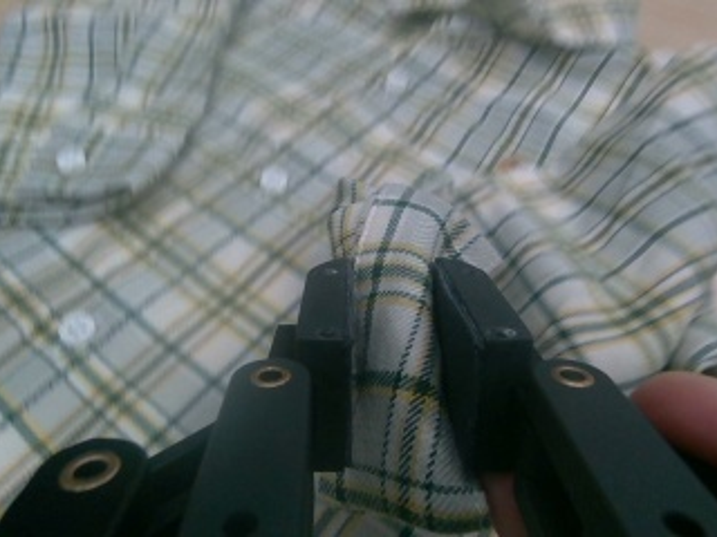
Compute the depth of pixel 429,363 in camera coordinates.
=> 0.088 meters
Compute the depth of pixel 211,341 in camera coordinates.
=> 0.147 meters
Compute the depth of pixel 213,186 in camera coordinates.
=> 0.184 meters
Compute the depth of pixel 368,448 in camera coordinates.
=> 0.088 meters
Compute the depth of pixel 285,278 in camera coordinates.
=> 0.160 meters
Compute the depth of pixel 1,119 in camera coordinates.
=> 0.203 meters
